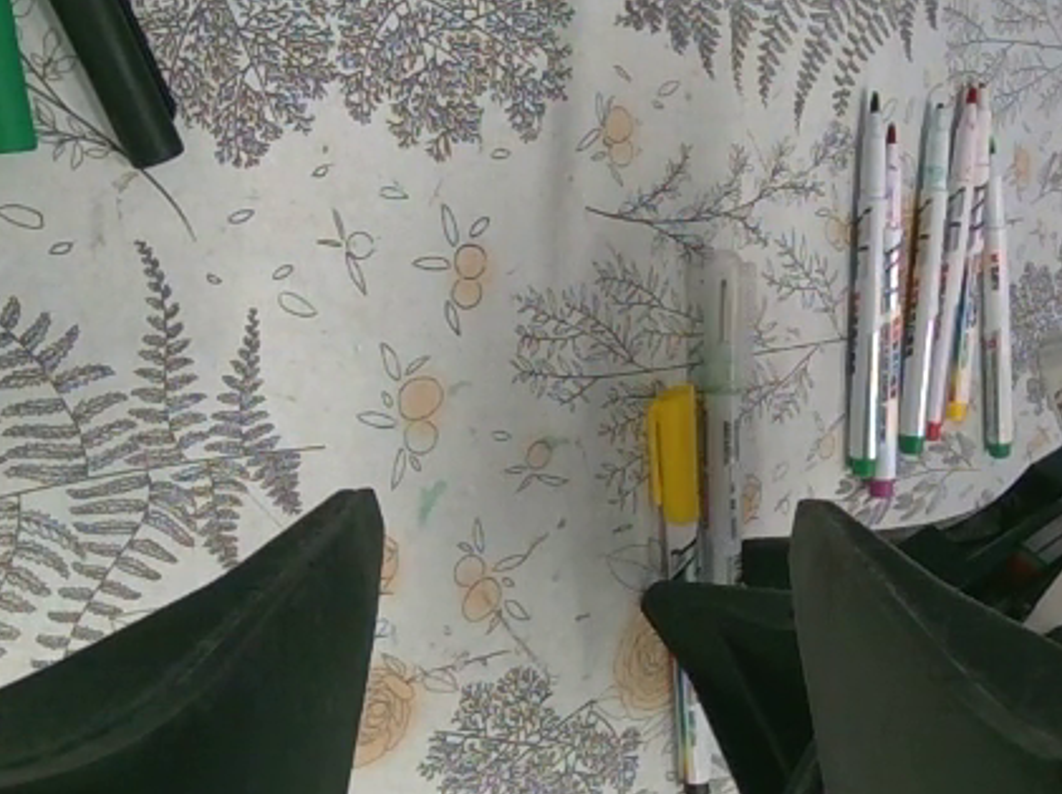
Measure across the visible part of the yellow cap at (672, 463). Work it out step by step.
True span ≈ 4.2 cm
Edges: (669, 389), (675, 523)
Span in pixels = √((675 - 669)² + (523 - 389)²) = 134 px
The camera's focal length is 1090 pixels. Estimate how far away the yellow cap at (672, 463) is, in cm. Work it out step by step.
Distance from the camera = focal length × true span / span in pixels = 1090 × 4.2 / 134 = 34.2 cm
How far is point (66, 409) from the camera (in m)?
0.215
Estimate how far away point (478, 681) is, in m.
0.298
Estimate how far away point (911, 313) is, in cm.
40.7
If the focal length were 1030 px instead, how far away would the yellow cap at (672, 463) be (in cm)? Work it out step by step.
Distance from the camera = focal length × true span / span in pixels = 1030 × 4.2 / 134 = 32.3 cm
